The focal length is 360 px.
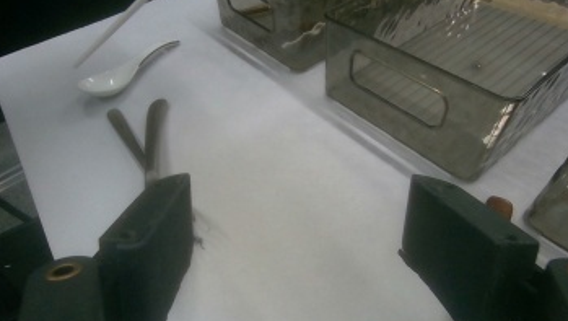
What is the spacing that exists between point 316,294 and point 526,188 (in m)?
0.166

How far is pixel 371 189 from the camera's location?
0.261m

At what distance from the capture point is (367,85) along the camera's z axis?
30.5 cm

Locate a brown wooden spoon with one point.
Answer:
(500, 206)

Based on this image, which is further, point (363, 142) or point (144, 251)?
point (363, 142)

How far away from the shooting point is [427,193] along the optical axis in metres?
0.089

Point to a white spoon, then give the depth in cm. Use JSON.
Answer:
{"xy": [117, 75], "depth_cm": 38.2}

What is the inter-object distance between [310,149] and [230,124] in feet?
0.257

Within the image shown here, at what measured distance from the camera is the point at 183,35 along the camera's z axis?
431mm

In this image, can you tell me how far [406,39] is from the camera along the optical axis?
14.78 inches

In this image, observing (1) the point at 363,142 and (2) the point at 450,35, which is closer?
(1) the point at 363,142

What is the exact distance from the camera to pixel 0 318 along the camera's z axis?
23.0 cm

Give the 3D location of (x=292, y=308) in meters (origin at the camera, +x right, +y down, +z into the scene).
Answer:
(0.005, 0.088, 0.208)

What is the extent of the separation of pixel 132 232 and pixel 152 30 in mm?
439

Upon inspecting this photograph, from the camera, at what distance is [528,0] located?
0.396 metres

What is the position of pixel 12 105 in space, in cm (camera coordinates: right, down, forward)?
(-29.0, -5.9, 36.3)

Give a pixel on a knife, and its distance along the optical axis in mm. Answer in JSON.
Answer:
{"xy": [153, 132], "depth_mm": 316}

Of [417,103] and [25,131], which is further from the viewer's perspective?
[25,131]

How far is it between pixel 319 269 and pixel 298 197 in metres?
0.058

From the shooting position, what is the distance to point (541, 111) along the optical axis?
262 mm
